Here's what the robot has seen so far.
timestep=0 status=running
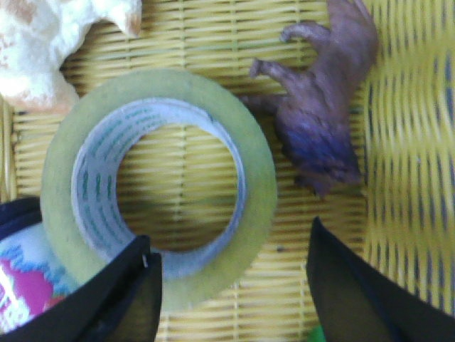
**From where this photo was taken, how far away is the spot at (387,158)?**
193 millimeters

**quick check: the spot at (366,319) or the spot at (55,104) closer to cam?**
The spot at (366,319)

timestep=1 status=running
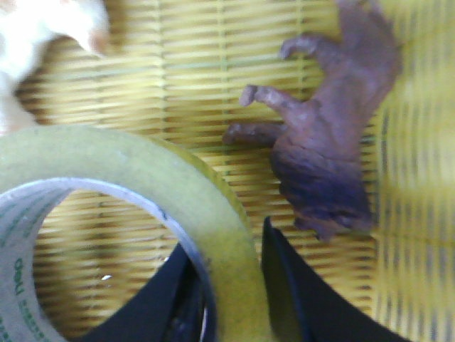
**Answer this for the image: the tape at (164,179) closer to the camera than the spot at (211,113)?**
Yep

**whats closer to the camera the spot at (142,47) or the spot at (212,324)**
The spot at (212,324)

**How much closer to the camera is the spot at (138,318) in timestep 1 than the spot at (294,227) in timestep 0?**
141 millimeters

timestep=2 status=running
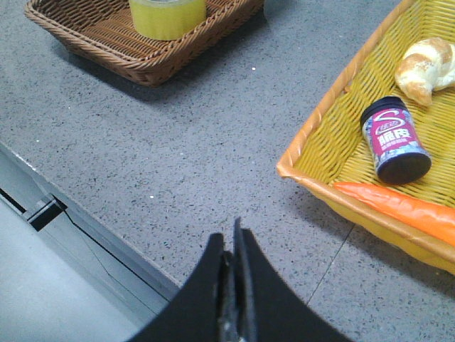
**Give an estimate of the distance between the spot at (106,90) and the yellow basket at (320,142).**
291 millimeters

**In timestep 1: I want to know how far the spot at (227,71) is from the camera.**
181 millimeters

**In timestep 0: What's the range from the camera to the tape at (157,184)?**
216 millimeters

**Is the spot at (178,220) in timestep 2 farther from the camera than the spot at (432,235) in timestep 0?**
Yep

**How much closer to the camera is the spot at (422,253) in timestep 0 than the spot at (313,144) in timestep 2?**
149 millimeters

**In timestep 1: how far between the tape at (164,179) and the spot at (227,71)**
105 millimeters

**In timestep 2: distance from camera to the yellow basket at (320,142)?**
330 millimeters

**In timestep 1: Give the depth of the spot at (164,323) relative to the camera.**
66 millimeters

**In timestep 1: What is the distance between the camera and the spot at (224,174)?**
183 millimeters

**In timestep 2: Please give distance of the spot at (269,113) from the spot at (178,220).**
179 millimeters

